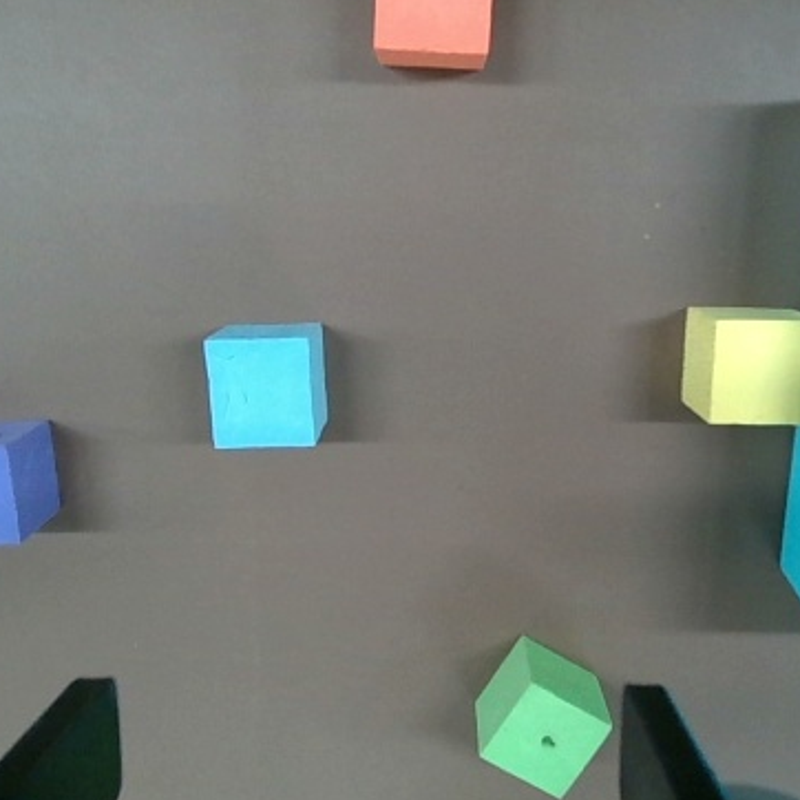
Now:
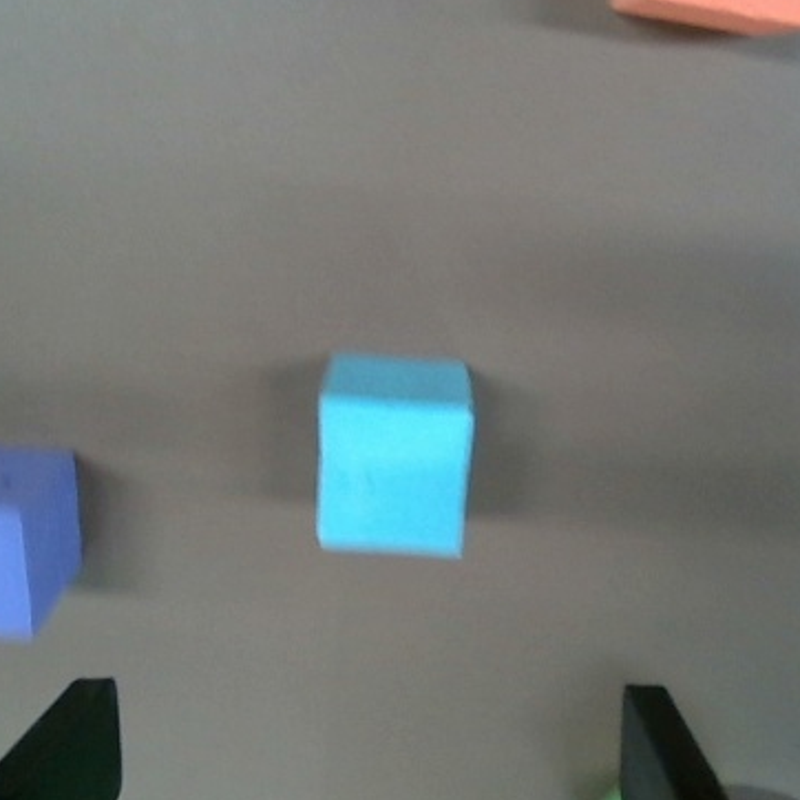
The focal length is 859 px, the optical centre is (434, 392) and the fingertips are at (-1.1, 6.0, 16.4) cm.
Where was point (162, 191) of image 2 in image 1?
[93, 220]
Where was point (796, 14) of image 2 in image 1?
[475, 50]
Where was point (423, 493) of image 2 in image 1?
[284, 401]
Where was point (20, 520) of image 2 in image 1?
[7, 454]
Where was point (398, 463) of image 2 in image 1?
[263, 380]
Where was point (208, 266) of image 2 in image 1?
[129, 269]
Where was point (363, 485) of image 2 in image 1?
[240, 399]
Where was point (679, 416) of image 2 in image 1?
[482, 345]
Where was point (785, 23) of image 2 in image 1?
[468, 55]
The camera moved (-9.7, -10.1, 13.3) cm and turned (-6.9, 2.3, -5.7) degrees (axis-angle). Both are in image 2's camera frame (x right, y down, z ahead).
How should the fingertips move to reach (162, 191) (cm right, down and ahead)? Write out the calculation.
In image 1: (93, 220)
Lens distortion: small
Without the rotation = (93, 220) rotated by (6.9, -2.3, 5.7) degrees = (65, 68)
Parallax in y = 68 - 191 = -123 px
Pixels from centre = 68 - 392 = -324 px
Depth = (focal length * move down - pixels from centre * move ahead) / parallax = (859 * (-10.1) - (-324) * 13.3) / (-123) = (-8675.9 - (-4309.2)) / (-123) = -4366.7 / (-123) = 35.5 cm
Right of the camera = (x - centre x) * depth / focal length = (162 - 434) * 35.5 / 859 = -11.2 cm
Down from the camera = (y - centre y) * depth / focal length = (191 - 392) * 35.5 / 859 = -8.3 cm
From the fingertips = (right, down, depth) - fingertips = (-11.2, -8.3, 35.5) - (-1.1, 6.0, 16.4) = (-10.1, -14.3, 19.1) cm
Would closing now pinch that exact spot? no
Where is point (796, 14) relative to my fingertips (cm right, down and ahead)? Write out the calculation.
In image 1: (475, 50)
Lens distortion: small
Without the rotation = (475, 50) rotated by (6.9, -2.3, 5.7) degrees = (483, -71)
Parallax in x = 483 - 796 = -313 px
Pixels from centre = 483 - 434 = 49 px
Depth = (focal length * move right - pixels from centre * move ahead) / parallax = (859 * (-9.7) - 49 * 13.3) / (-313) = (-8332.3 - 651.7) / (-313) = -8984 / (-313) = 28.7 cm
Right of the camera: about 12.3 cm
Down from the camera: about -12.8 cm
From the fingertips = (right, down, depth) - fingertips = (12.3, -12.8, 28.7) - (-1.1, 6.0, 16.4) = (13.4, -18.8, 12.3) cm
Would closing now pinch that exact spot? no
